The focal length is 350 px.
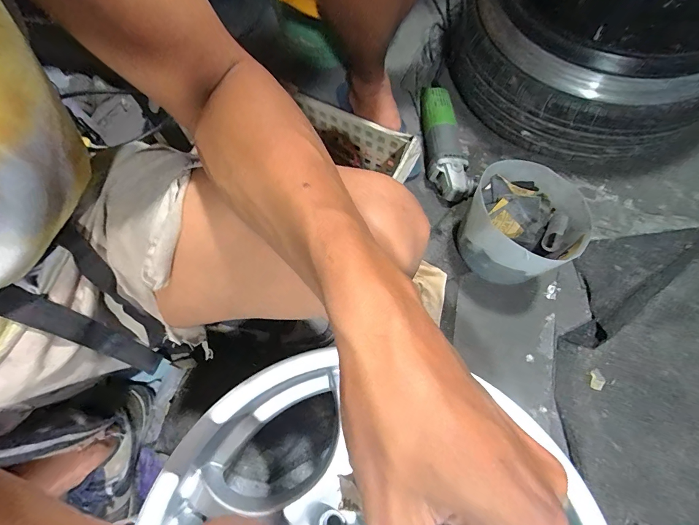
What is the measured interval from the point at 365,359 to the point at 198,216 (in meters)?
0.216

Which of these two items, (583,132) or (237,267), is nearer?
(237,267)

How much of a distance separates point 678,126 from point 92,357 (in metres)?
0.899

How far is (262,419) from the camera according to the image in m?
0.423

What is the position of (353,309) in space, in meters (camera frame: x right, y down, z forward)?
(0.002, 0.020, 0.147)

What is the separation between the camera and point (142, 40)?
203mm

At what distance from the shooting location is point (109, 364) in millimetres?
379

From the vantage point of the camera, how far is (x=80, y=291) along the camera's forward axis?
317mm

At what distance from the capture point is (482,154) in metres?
0.756

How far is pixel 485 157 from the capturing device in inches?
29.68

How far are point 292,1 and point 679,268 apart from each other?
771mm

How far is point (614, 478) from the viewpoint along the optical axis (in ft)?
1.660

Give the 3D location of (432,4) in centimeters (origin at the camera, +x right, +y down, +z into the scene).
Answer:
(22.8, -70.9, 96.3)

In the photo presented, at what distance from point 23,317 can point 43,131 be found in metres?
0.157

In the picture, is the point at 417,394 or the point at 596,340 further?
the point at 596,340

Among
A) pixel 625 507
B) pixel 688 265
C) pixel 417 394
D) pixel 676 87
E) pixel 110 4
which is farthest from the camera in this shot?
pixel 688 265

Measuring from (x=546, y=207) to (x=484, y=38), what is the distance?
36.1 cm

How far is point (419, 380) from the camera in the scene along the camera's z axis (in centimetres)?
13.2

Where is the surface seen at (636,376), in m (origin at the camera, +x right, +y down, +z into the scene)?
(0.461, 0.183, 0.562)

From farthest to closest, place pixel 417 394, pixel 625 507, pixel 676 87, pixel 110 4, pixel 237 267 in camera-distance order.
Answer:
pixel 676 87 > pixel 625 507 > pixel 237 267 > pixel 110 4 > pixel 417 394

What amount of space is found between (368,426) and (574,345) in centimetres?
59.3

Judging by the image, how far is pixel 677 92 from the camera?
0.547 meters

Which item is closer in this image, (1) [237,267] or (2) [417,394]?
(2) [417,394]
